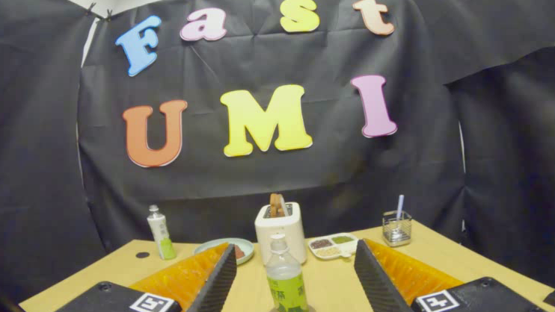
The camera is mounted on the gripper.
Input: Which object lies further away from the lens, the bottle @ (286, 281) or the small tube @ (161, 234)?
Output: the small tube
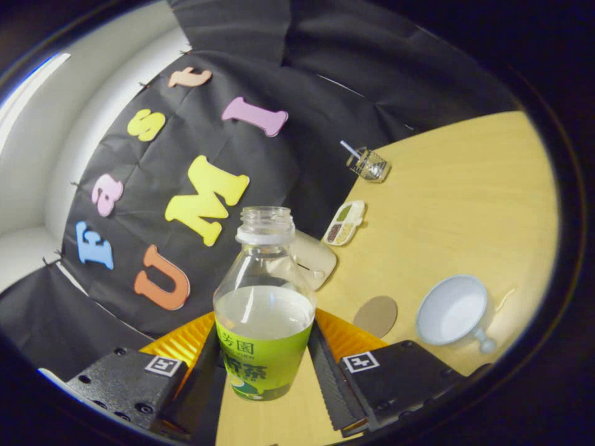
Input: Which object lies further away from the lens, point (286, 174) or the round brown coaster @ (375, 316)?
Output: point (286, 174)
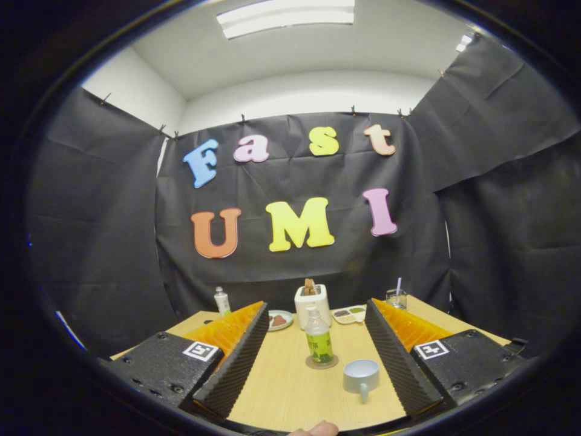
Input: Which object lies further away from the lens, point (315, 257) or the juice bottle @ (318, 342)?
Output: point (315, 257)
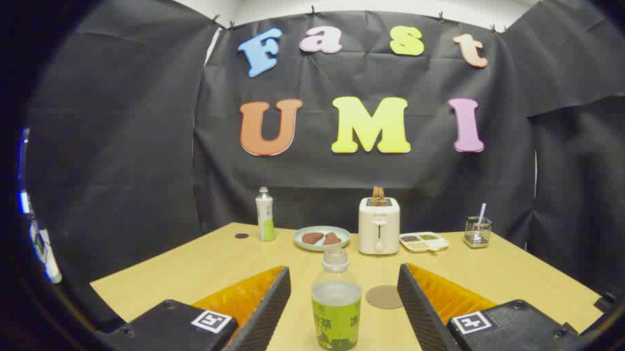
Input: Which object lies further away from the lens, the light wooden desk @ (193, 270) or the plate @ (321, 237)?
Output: the plate
